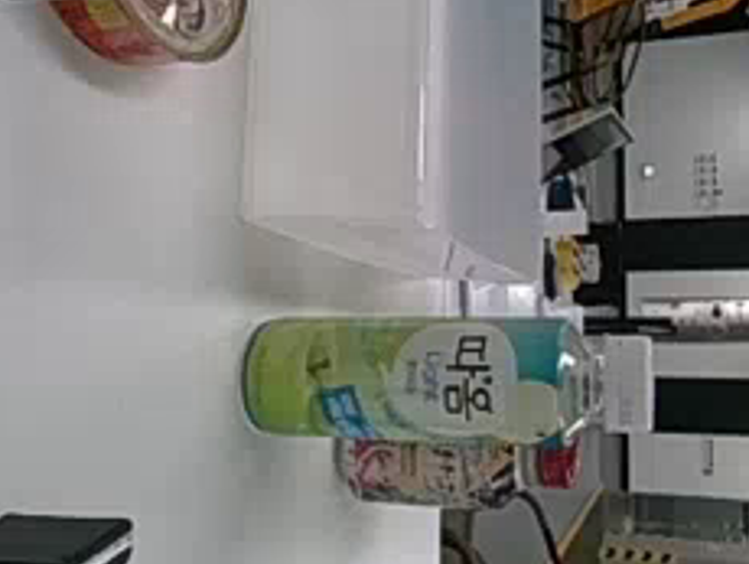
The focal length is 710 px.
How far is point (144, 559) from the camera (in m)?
0.255
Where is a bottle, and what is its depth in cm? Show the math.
Position in the image: (402, 379)
Edges: (245, 381), (597, 381)
Size in the image = 597 − 245 = 352 px
Real size ≈ 15.3 cm
Depth = focal length × real size ÷ size in the image = 710 × 15.3 ÷ 352 = 30.9 cm
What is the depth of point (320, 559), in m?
0.382
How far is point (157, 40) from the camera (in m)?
0.226
